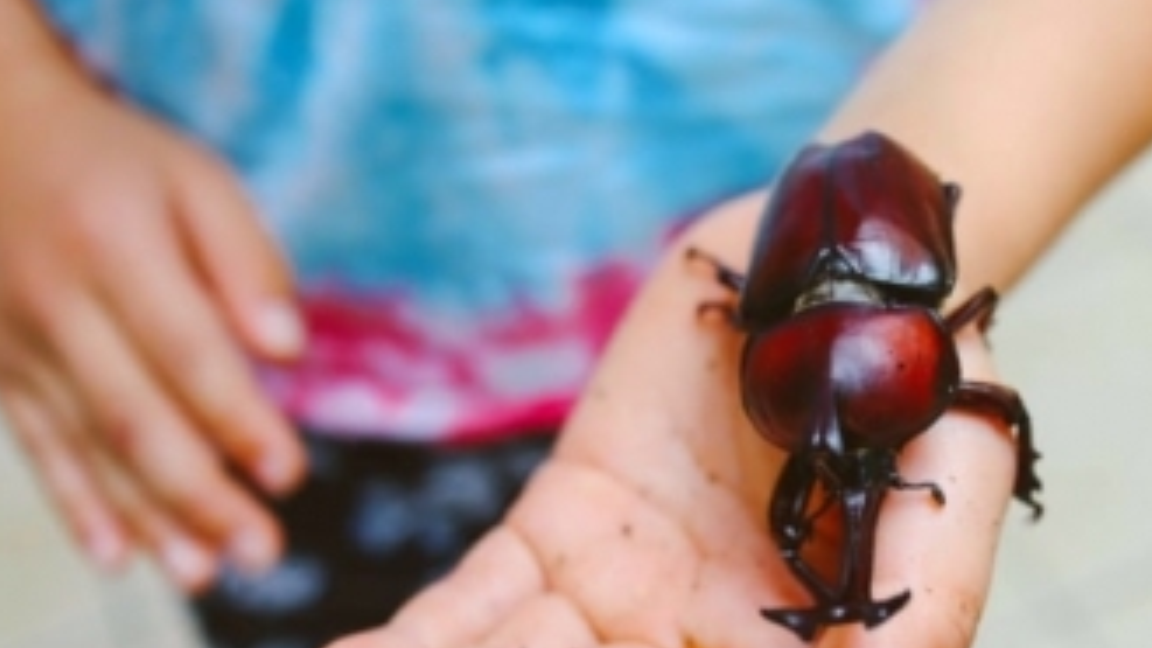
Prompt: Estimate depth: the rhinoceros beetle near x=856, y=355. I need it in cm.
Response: 28.0

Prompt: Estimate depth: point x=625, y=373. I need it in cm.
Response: 29.7

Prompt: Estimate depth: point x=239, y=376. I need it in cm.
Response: 34.7

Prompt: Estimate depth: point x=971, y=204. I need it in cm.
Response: 30.0

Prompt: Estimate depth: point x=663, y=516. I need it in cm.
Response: 28.4

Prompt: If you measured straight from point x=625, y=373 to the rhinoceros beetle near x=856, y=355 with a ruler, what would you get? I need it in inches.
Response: 1.3

